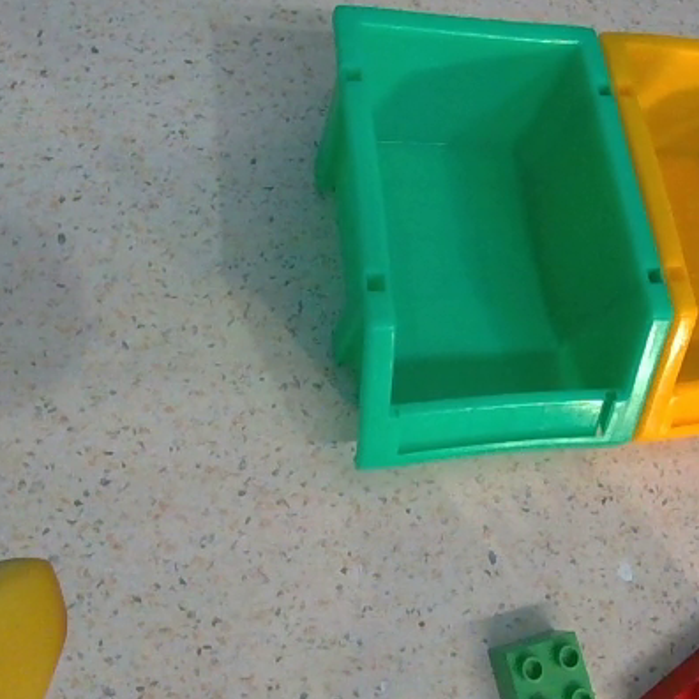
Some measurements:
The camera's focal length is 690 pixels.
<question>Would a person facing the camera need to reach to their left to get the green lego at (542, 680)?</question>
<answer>yes</answer>
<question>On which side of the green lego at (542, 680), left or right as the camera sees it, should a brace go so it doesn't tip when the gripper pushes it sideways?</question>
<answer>right</answer>
